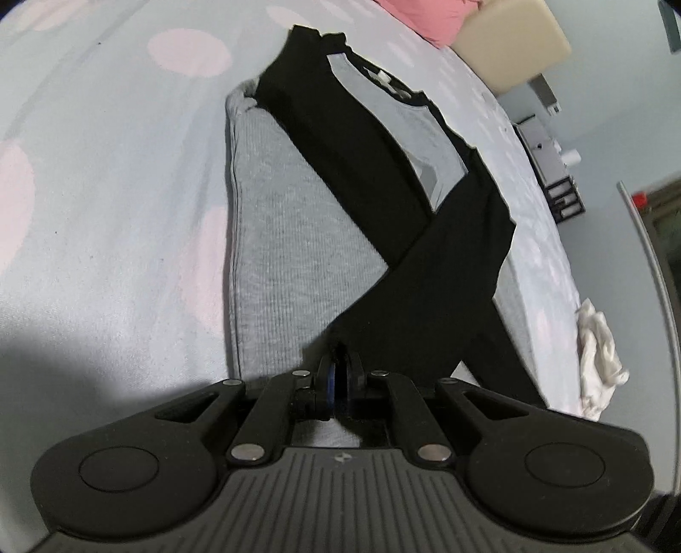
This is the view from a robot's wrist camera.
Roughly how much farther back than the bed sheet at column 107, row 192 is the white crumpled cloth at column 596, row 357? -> The depth offset of the white crumpled cloth at column 596, row 357 relative to the bed sheet at column 107, row 192 is 433 millimeters.
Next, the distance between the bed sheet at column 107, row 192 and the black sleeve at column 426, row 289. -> The estimated distance from the black sleeve at column 426, row 289 to the bed sheet at column 107, row 192 is 211 millimeters.
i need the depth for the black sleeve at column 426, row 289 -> Looking through the camera, the black sleeve at column 426, row 289 is about 228 millimeters away.
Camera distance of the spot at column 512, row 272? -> The depth of the spot at column 512, row 272 is 384 millimeters.
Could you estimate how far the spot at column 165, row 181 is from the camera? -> Seen from the camera, the spot at column 165, row 181 lies at a depth of 138 millimeters.
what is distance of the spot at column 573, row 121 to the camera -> The distance from the camera to the spot at column 573, row 121 is 1340 millimeters.
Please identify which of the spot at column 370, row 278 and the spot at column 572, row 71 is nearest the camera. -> Between the spot at column 572, row 71 and the spot at column 370, row 278, the nearer to the camera turns out to be the spot at column 370, row 278.
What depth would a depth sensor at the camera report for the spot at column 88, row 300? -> Along the camera's viewing axis, the spot at column 88, row 300 is 100 millimeters out.
